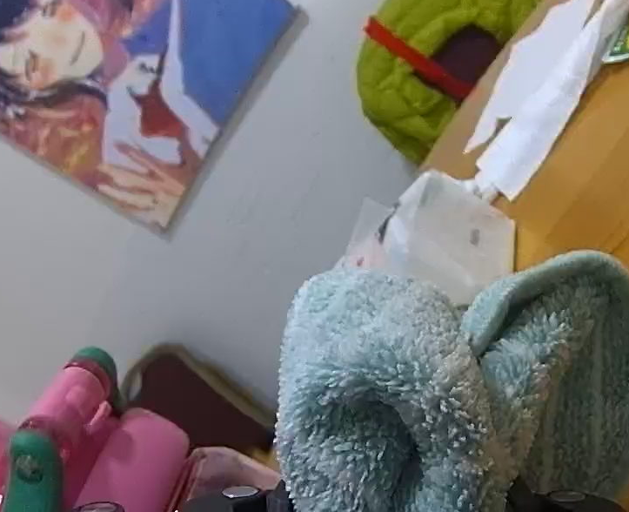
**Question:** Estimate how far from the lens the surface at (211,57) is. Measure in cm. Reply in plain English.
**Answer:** The surface at (211,57) lies at roughly 195.8 centimetres from the camera.

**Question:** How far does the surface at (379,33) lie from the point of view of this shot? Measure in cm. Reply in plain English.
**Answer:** The camera sees the surface at (379,33) at a depth of 173.8 centimetres.

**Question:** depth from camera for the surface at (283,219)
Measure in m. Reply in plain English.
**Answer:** The estimated depth of the surface at (283,219) from the camera is 2.097 metres.

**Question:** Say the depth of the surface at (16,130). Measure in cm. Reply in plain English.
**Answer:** Along the camera's viewing axis, the surface at (16,130) is 204.4 centimetres out.

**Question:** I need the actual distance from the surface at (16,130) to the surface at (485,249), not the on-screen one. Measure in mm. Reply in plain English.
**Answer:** distance from the surface at (16,130) to the surface at (485,249) is roughly 2043 millimetres

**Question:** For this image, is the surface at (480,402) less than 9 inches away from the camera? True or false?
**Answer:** True.

